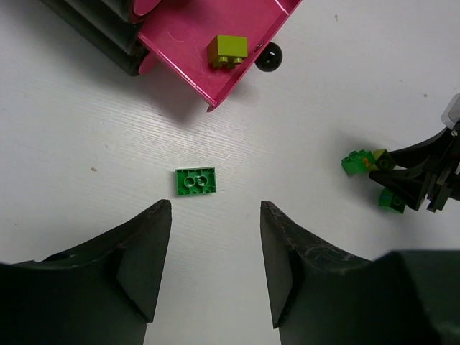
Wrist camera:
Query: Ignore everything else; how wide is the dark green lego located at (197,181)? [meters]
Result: 0.047
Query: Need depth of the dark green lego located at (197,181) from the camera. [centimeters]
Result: 34.4
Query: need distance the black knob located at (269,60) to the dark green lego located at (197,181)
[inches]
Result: 6.2
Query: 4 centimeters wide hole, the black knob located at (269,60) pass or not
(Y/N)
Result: Y
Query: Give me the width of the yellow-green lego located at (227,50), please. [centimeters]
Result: 4.2
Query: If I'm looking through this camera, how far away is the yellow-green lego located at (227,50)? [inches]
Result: 10.7
